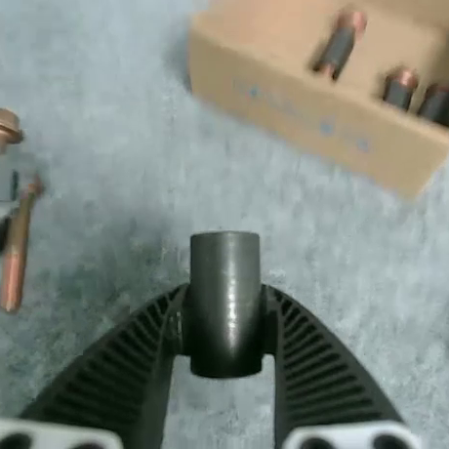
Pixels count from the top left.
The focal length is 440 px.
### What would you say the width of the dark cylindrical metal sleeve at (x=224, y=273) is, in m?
0.019 metres.

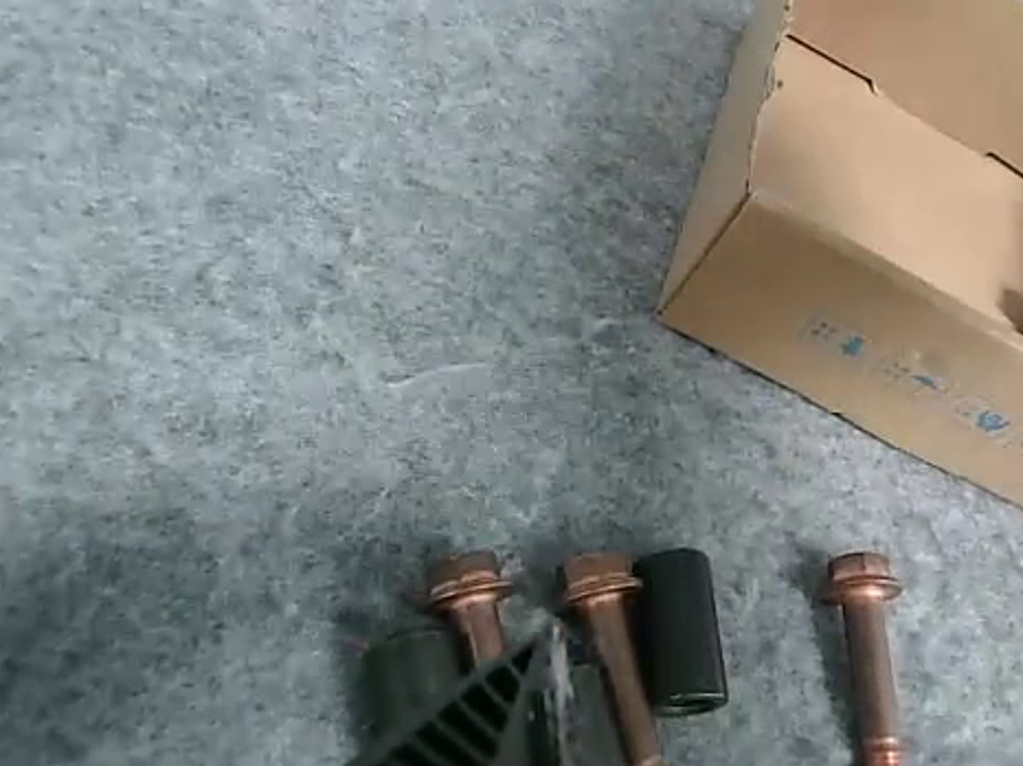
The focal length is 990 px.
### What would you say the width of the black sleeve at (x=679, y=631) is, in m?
0.018 metres.

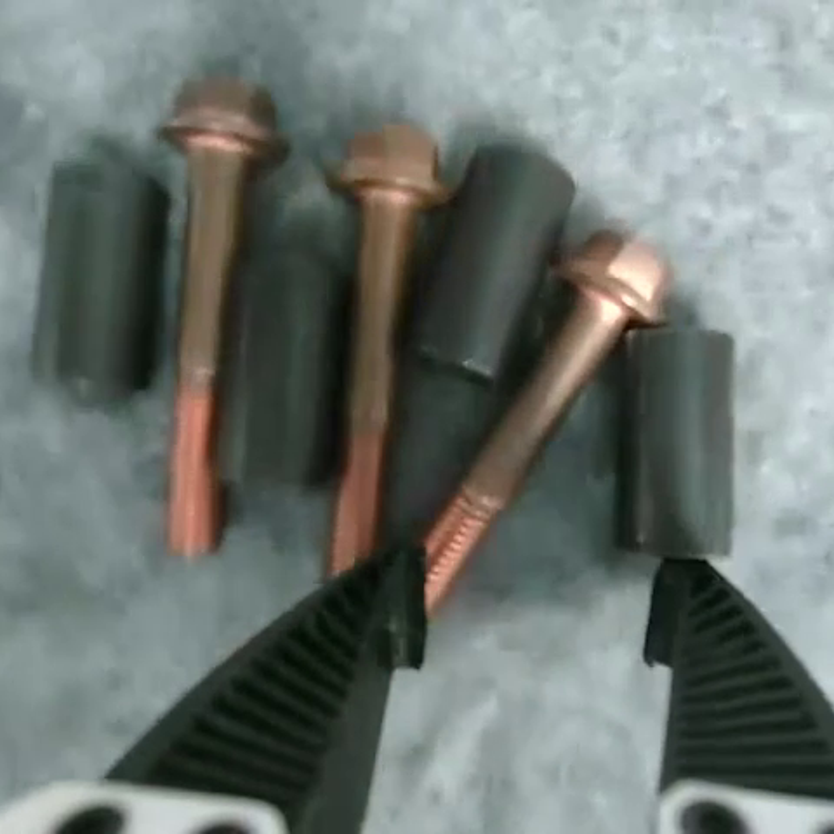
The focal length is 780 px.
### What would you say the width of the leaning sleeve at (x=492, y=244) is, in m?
0.016 metres.

